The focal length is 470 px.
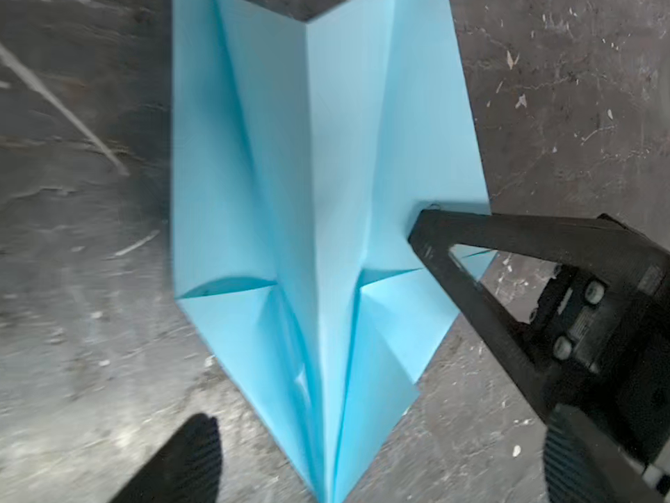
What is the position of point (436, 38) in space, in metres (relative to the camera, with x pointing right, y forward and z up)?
(0.036, 0.153, 0.070)

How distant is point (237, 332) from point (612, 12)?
0.320 meters

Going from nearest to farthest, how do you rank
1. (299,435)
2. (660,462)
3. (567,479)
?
1. (567,479)
2. (660,462)
3. (299,435)

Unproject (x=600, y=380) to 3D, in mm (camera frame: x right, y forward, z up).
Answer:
(87, 151, -38)

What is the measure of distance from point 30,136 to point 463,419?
9.28 inches

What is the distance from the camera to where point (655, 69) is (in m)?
0.344

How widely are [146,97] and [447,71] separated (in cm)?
10.0

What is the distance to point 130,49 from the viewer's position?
14.4 cm

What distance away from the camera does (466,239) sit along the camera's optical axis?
0.537 feet

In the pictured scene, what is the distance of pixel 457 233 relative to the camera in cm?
16.5

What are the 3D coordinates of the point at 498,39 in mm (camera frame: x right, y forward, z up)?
(90, 233, 108)

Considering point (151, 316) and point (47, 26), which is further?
point (151, 316)

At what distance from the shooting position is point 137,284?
0.527 ft

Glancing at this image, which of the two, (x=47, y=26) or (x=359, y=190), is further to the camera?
(x=359, y=190)

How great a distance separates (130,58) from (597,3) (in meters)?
0.297

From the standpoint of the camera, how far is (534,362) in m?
0.162

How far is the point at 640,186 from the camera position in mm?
358

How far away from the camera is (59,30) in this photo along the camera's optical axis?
5.27 inches

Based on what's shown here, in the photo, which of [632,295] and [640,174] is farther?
[640,174]

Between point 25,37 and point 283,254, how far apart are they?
0.097m

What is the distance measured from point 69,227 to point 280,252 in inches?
2.56

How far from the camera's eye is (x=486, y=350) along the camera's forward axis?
10.63 inches

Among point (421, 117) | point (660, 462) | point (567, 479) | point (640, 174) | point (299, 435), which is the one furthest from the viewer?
point (640, 174)
